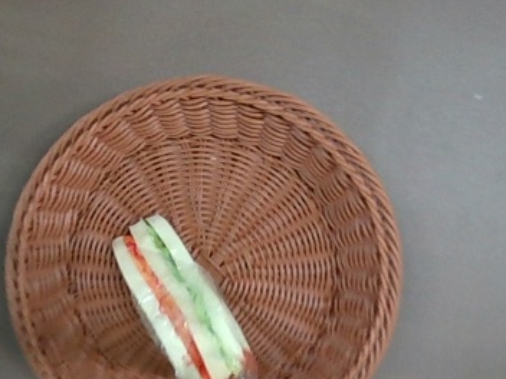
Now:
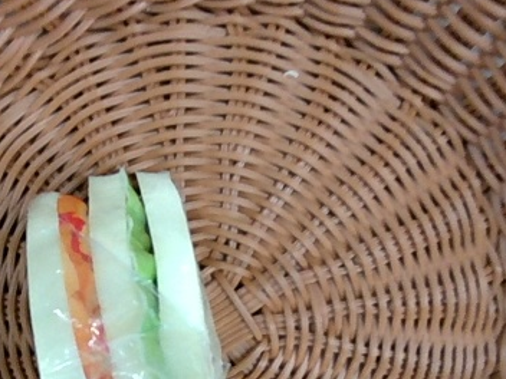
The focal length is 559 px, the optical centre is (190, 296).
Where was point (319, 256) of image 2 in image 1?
[242, 234]
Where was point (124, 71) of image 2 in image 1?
[141, 172]
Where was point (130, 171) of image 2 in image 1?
[152, 215]
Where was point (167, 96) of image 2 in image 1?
[161, 179]
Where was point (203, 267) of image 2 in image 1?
[193, 249]
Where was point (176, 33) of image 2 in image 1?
[160, 152]
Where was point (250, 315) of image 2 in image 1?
[219, 266]
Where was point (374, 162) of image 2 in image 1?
[257, 188]
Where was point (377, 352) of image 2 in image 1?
[278, 271]
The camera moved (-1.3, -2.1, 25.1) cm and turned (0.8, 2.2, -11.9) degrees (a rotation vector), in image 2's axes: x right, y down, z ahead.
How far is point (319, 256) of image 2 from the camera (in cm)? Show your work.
In image 1: (242, 234)
Lens distortion: small
Corrected for the turn = (242, 234) rotated by (-0.8, -2.2, 11.9) degrees = (231, 252)
Shift in x = 231 - 319 = -88 px
Pixels from centre = 231 - 190 = 41 px
Depth = (focal length × move right - pixels from centre × move ahead) / shift = (559 × (-1.3) - 41 × 25.1) / (-88) = (-726.7 - 1029.1) / (-88) = -1755.8 / (-88) = 20.0 cm
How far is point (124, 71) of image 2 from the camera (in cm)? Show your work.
In image 1: (141, 172)
Lens distortion: small
Corrected for the turn = (141, 172) rotated by (-0.8, -2.2, 11.9) degrees = (146, 170)
Shift in y = 170 - 71 = 99 px
Pixels from centre = 170 - 296 = -126 px
Depth = (focal length × move down - pixels from centre × move ahead) / shift = (559 × (-2.1) - (-126) × 25.1) / 99 = (-1173.9 - (-3162.6)) / 99 = 1988.7 / 99 = 20.1 cm
